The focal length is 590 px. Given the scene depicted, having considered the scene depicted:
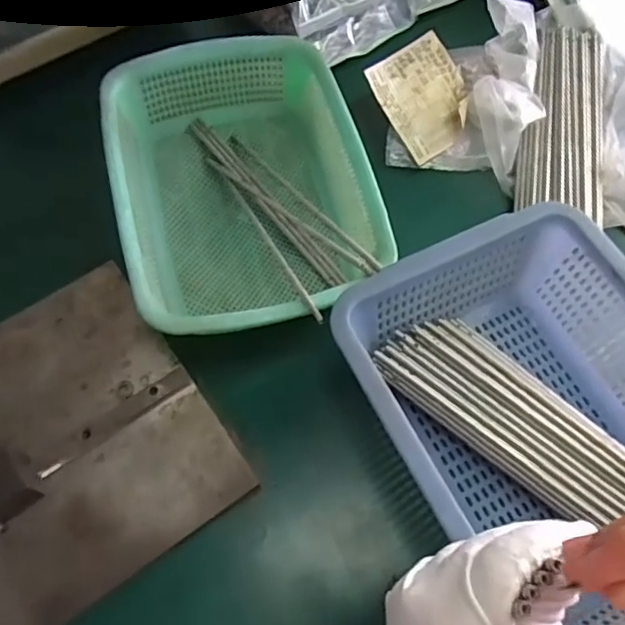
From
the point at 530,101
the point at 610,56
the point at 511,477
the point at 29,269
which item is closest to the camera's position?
the point at 511,477

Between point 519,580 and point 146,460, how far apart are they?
0.32 m

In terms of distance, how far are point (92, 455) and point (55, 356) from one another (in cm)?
9.0

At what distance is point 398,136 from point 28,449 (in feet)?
1.43

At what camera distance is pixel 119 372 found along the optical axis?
19.22 inches

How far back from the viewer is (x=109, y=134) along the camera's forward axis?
0.53m

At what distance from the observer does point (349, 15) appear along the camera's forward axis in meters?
0.61

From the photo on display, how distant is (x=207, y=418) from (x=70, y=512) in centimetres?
12.2

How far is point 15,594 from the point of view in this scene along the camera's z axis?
16.69 inches

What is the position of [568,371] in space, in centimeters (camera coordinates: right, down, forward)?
(22.1, 5.1, 51.0)

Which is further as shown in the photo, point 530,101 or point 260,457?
point 530,101

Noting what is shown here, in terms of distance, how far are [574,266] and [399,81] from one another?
254 millimetres

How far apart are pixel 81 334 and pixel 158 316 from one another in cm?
8.2

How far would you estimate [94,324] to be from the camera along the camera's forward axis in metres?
0.50

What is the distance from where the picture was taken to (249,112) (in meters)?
0.61

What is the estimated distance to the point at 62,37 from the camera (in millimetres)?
629

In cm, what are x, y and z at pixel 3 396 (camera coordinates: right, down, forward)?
(-24.8, 6.7, 47.6)

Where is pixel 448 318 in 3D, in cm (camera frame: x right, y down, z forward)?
(11.9, 0.5, 52.0)

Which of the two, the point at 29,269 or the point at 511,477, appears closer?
the point at 511,477

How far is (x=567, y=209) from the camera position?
1.526 feet

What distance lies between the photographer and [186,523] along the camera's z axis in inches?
17.65

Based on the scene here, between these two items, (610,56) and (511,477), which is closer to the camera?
(511,477)

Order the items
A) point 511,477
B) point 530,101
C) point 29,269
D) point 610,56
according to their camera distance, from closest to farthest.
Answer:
point 511,477
point 530,101
point 610,56
point 29,269
